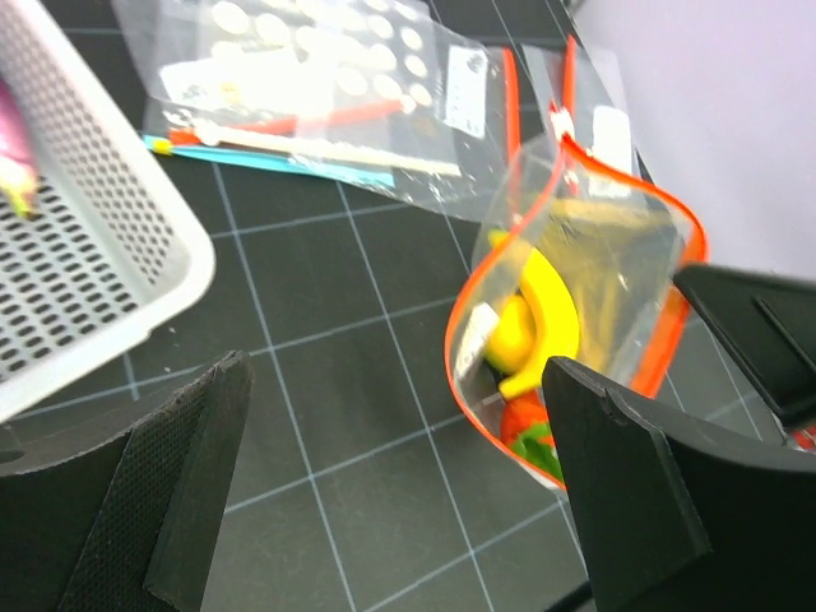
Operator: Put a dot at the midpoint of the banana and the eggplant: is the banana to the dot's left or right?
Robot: Right
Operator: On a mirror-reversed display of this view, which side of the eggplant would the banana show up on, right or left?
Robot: Left
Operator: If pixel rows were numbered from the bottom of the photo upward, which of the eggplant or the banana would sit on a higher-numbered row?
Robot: The eggplant
